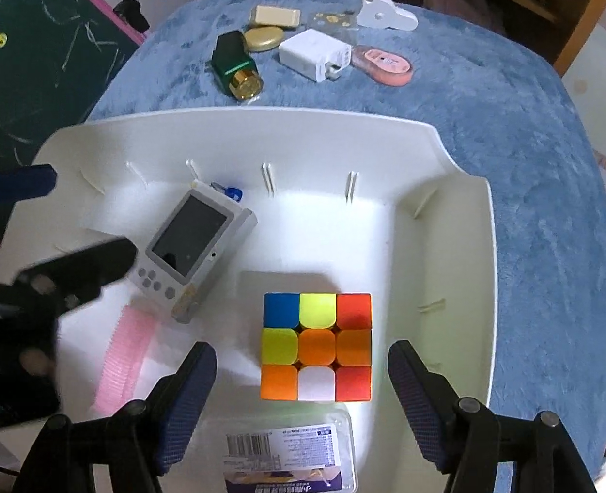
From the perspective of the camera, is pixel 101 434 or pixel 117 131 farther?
pixel 117 131

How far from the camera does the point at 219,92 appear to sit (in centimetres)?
26.9

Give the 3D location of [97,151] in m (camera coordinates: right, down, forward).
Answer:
(-0.160, -0.078, 0.185)

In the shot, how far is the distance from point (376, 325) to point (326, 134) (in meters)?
0.122

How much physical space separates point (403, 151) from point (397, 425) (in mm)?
171

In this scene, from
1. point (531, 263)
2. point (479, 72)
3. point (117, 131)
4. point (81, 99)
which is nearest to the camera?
point (117, 131)

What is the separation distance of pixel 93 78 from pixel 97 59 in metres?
0.041

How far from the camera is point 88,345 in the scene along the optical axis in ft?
0.621

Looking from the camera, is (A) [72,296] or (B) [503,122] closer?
(A) [72,296]

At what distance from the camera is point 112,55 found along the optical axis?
0.400m

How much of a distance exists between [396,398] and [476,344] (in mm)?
82

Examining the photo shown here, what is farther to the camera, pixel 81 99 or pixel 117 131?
pixel 81 99

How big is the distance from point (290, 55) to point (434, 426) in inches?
12.21

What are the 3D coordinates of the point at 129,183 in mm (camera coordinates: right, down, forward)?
(-153, -58, 229)

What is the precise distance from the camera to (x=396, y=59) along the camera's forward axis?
0.255 m

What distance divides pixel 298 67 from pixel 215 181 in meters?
0.153

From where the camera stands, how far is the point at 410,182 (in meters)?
0.185

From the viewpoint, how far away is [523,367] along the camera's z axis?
0.551 feet

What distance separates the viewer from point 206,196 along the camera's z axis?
19.7 centimetres

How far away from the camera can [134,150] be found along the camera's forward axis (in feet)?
0.609

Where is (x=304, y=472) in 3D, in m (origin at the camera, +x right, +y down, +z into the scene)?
(0.001, 0.122, 0.129)

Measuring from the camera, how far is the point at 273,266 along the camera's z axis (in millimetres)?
203

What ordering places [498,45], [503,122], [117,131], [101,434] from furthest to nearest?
[498,45] > [503,122] > [117,131] > [101,434]
